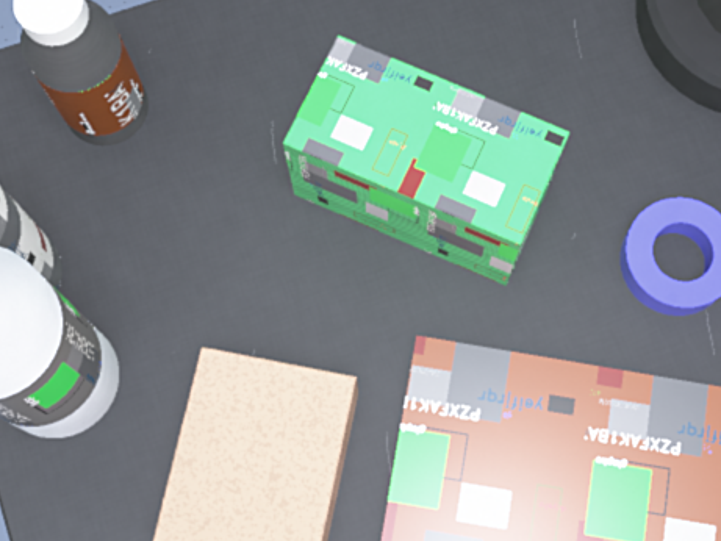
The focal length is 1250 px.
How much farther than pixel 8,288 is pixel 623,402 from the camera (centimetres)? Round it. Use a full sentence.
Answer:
In this image, pixel 623,402 is behind pixel 8,288 by roughly 14 centimetres.
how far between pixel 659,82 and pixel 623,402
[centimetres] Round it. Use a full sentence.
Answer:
From pixel 659,82 to pixel 623,402 it is 18 centimetres.
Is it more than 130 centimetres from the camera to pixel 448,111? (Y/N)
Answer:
N.
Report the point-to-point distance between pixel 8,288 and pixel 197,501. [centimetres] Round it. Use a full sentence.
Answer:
The distance from pixel 8,288 to pixel 197,501 is 15 centimetres.
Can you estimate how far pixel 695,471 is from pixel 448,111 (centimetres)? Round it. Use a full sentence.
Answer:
A string stretched from pixel 448,111 to pixel 695,471 would measure 22 centimetres.
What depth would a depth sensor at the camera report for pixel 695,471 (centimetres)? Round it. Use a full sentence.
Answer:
As far as I can tell, pixel 695,471 is 61 centimetres from the camera.
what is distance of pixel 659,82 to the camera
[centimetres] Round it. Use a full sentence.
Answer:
The camera is separated from pixel 659,82 by 68 centimetres.
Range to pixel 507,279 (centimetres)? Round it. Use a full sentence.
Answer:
The distance between the lens and pixel 507,279 is 64 centimetres.
